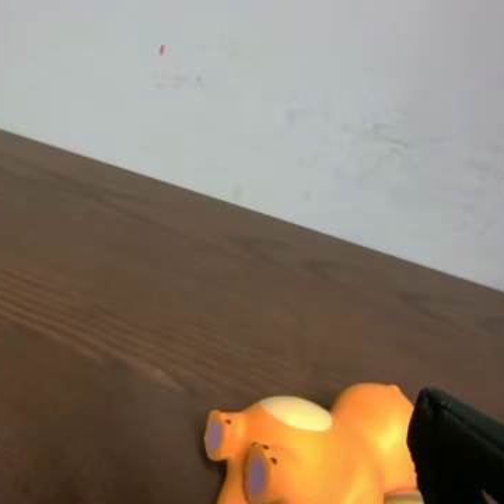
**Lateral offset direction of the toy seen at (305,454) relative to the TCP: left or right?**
right

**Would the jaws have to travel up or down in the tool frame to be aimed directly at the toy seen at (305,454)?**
down

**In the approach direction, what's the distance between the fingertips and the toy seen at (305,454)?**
8.1 cm

